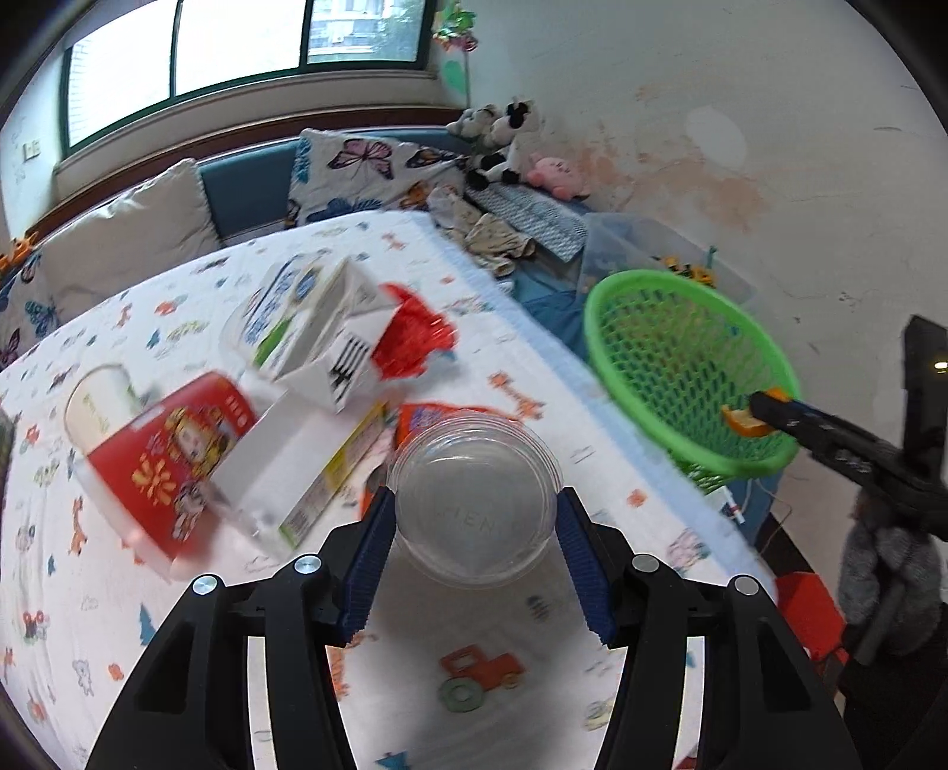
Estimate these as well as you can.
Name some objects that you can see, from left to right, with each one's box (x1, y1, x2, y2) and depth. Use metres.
- white cardboard box: [210, 390, 386, 556]; 0.204 m
- white cardboard box: [222, 253, 398, 411]; 0.145 m
- white pillow: [286, 129, 463, 227]; 0.884 m
- orange plastic wrapper: [360, 402, 517, 518]; 0.227 m
- red plastic bag: [372, 283, 456, 380]; 0.205 m
- cow plush toy: [466, 101, 542, 190]; 0.998 m
- pink plush toy: [526, 154, 591, 201]; 1.005 m
- clear plastic storage box: [577, 213, 757, 315]; 0.736 m
- green plastic basket: [584, 270, 799, 491]; 0.448 m

